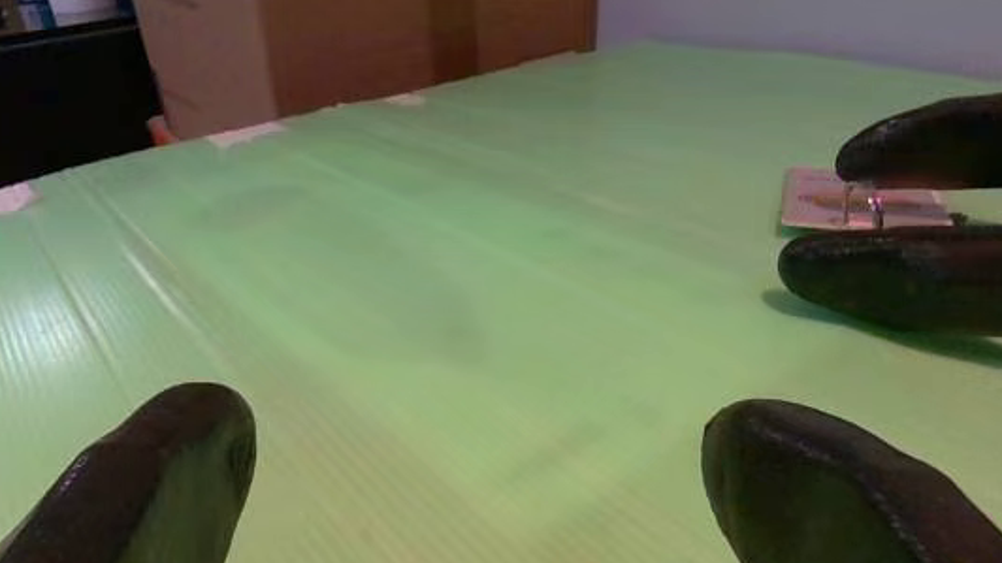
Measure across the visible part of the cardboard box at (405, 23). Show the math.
True size: about 46.8 cm
Opposite edges: (140, 23), (594, 23)
Size in the image = 594 - 140 = 454 px
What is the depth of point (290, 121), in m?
0.480
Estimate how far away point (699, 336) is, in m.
0.214
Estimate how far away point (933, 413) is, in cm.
17.8
